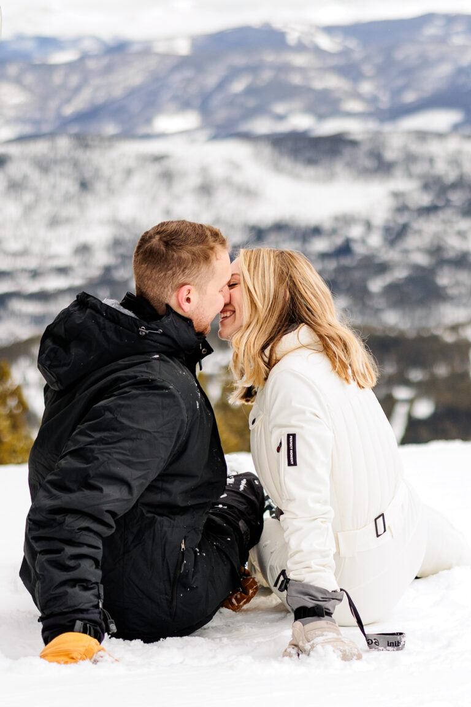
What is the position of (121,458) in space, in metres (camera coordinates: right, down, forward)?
(-0.31, 0.29, 2.07)

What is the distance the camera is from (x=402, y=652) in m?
2.17

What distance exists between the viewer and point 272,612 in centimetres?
284

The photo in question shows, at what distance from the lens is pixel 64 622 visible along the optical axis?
1.96 metres

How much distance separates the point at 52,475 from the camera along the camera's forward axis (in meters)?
2.04

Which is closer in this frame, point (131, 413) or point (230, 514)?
point (131, 413)

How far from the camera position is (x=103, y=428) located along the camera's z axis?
210cm

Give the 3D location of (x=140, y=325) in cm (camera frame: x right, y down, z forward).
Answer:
(-29, -8, 229)

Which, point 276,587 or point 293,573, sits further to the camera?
point 276,587

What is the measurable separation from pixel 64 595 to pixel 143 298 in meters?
0.94

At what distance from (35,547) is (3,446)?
25.6m

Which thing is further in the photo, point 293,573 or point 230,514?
point 230,514

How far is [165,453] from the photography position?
2.17 meters

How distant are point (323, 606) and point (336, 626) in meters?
0.06

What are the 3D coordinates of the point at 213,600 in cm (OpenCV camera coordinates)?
(-7, 82, 252)

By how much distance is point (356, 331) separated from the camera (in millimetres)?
2926

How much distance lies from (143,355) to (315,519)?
2.31ft

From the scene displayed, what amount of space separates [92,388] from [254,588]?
1.13 meters

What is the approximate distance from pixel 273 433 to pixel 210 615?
69 cm

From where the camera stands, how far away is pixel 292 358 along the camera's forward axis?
2.42 meters

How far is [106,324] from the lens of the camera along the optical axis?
7.52 feet
